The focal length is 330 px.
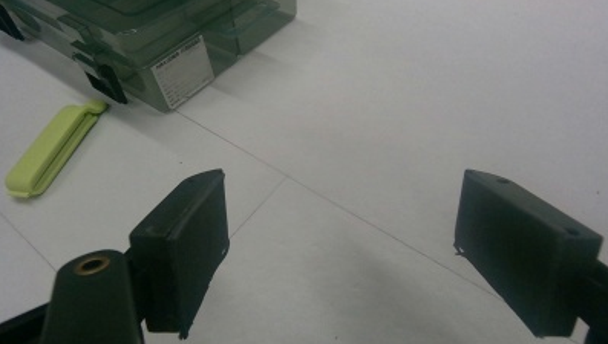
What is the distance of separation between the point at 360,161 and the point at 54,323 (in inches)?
5.42

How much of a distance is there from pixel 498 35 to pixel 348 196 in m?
0.173

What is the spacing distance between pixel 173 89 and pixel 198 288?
0.454 feet

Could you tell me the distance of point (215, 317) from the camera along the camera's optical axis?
126 mm

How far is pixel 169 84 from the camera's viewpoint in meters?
0.179

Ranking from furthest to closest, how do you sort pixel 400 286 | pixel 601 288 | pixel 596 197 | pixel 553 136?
pixel 553 136
pixel 596 197
pixel 400 286
pixel 601 288

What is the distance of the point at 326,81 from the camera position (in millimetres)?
204

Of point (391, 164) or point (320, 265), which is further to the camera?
point (391, 164)

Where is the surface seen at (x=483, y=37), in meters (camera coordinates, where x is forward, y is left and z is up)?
(0.228, -0.124, 0.094)

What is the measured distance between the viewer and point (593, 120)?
179 mm

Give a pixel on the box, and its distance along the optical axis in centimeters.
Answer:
(146, 29), 15.6 centimeters

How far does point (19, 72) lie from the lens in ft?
0.723

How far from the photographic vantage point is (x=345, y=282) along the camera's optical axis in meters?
0.132

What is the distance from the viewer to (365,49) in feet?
0.732

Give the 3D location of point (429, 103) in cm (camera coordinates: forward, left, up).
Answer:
(19.1, -7.2, 4.0)

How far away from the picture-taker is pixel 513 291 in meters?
0.076

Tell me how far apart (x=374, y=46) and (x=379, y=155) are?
0.310 ft

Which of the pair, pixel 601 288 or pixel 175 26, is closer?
pixel 601 288
